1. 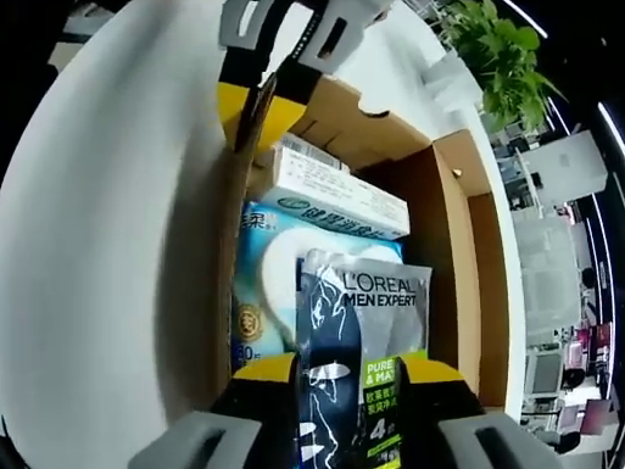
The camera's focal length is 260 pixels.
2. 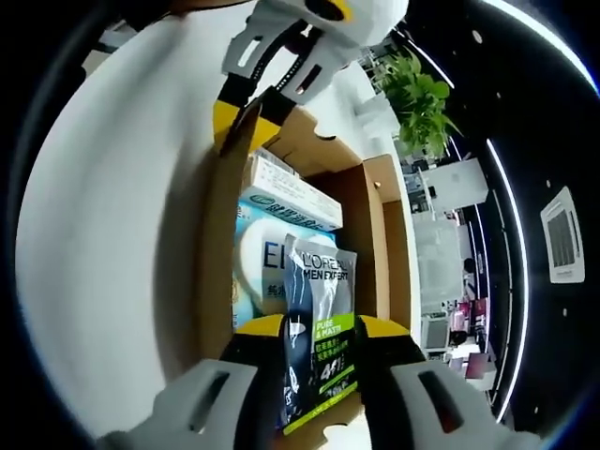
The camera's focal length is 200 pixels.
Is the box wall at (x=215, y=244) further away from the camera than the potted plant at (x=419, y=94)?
No.
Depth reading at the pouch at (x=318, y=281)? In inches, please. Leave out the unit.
6.1
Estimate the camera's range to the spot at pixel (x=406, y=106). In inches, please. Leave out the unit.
18.9
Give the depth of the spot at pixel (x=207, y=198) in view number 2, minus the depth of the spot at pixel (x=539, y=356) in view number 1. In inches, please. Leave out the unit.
-49.2
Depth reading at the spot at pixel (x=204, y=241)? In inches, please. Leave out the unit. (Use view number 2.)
5.4
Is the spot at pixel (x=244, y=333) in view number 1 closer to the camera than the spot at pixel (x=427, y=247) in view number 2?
Yes.
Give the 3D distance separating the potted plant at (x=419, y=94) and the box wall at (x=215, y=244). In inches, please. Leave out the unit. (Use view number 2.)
24.7
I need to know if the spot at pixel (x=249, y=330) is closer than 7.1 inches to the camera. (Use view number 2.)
Yes.
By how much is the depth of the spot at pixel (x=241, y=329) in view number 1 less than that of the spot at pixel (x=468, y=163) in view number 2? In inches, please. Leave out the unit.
157.3
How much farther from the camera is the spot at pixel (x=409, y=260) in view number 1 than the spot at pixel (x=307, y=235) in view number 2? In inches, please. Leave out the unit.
1.1
